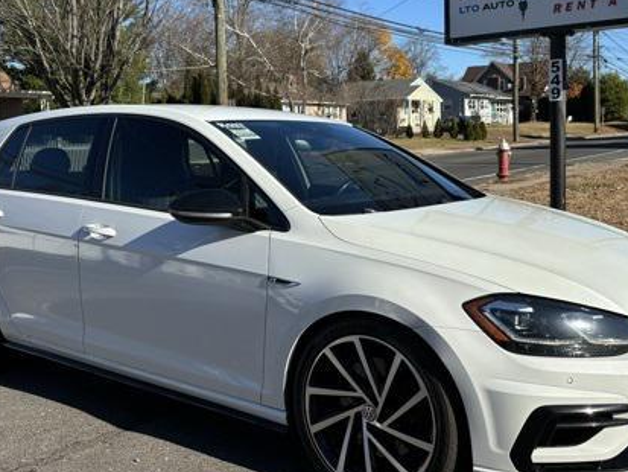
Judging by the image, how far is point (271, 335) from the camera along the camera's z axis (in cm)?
362

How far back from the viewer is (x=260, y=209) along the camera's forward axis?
12.5ft

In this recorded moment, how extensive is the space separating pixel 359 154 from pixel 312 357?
56.9 inches

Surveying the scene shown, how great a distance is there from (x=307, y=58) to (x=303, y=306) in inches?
2092

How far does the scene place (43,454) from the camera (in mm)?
4104

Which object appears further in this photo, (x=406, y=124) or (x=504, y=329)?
(x=406, y=124)

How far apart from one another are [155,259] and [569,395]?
203 cm

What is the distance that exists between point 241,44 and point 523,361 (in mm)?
52783

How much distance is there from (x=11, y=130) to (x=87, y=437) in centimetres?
211

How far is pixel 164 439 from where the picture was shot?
13.9 ft

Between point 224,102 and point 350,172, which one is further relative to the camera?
point 224,102

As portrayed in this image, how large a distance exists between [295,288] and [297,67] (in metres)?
52.0

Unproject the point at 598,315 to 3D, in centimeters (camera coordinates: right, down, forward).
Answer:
(107, 30, 309)

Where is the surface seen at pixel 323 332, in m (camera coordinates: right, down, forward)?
(0.04, 0.40, 3.46)

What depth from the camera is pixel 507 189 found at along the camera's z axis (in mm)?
15791

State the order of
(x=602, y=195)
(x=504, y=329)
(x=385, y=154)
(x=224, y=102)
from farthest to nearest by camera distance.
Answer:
(x=224, y=102), (x=602, y=195), (x=385, y=154), (x=504, y=329)

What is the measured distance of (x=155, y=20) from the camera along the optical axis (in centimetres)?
2977

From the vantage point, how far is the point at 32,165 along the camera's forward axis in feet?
16.5

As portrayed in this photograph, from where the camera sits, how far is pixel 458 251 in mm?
3333

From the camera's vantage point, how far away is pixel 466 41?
9.27 m

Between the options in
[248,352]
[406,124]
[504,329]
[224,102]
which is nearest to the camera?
[504,329]

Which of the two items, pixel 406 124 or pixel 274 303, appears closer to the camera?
pixel 274 303

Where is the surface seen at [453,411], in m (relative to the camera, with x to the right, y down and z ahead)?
(0.53, 0.66, 3.15)
